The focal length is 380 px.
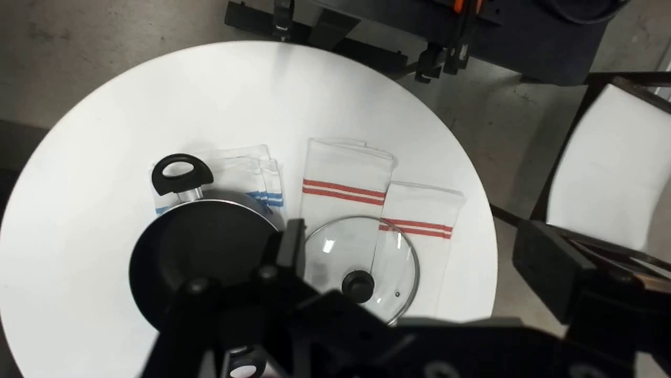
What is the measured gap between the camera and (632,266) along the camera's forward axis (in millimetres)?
1151

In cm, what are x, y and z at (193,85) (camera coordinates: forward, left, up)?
(63.9, 23.7, 17.3)

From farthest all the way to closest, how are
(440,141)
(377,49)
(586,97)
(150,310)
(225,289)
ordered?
1. (377,49)
2. (586,97)
3. (440,141)
4. (150,310)
5. (225,289)

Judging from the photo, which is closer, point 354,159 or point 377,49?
point 354,159

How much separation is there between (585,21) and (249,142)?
1.686 ft

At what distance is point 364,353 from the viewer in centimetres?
7.9

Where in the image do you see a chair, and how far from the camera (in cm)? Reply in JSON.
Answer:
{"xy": [608, 168], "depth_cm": 112.9}

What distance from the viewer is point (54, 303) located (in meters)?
0.689

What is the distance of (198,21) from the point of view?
1328 mm

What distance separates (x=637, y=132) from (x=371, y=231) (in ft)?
3.057

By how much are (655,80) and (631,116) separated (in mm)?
106

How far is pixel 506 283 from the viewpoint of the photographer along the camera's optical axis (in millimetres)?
1679

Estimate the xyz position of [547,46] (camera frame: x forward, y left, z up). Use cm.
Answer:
(49.2, -27.0, 18.3)

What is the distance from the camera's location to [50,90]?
1.332 meters

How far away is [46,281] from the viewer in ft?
2.230

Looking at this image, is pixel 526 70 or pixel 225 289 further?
pixel 526 70

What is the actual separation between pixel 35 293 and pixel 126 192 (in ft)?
0.812

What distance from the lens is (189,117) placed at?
650 millimetres
